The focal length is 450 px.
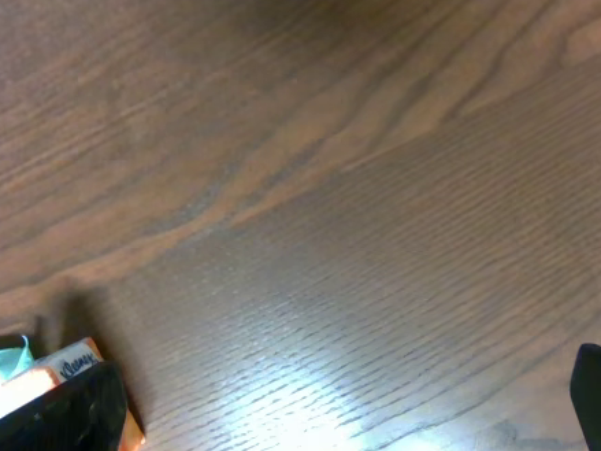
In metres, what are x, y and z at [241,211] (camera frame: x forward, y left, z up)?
(0.270, 0.034, 0.008)

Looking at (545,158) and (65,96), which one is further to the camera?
(65,96)

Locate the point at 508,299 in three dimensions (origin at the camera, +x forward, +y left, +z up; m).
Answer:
(0.258, -0.126, -0.045)

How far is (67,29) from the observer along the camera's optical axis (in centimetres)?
27.2

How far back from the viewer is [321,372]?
271 millimetres

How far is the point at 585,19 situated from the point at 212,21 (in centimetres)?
21.8

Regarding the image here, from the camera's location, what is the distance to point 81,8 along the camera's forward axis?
0.888 ft

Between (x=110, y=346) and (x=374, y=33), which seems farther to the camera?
(x=110, y=346)

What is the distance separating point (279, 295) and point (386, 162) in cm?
10.2

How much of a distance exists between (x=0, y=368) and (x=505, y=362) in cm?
29.7

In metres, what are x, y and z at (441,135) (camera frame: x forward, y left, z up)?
(0.257, -0.084, 0.053)

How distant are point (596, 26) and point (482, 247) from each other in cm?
14.5

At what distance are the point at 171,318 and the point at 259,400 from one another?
7.4cm

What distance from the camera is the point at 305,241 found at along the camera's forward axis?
0.27 metres

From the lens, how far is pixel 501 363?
0.856 feet

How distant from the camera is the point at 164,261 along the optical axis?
27.5 cm

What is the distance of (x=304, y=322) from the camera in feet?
0.89

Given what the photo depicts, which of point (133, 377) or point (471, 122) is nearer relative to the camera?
point (471, 122)

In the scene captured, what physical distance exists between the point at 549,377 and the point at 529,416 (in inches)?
1.07

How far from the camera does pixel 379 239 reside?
0.864 feet

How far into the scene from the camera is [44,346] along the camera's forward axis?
28.5 cm
